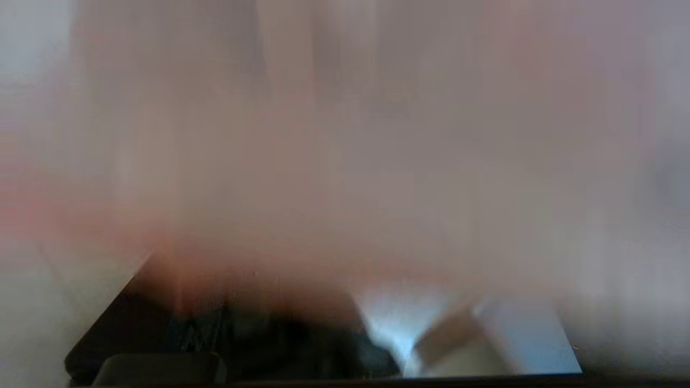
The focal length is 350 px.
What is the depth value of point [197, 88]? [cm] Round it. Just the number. 35
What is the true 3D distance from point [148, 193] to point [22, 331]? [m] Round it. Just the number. 0.27
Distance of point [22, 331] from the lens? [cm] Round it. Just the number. 45
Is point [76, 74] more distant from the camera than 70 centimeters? no
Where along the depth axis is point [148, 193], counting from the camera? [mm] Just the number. 381
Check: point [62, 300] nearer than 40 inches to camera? yes
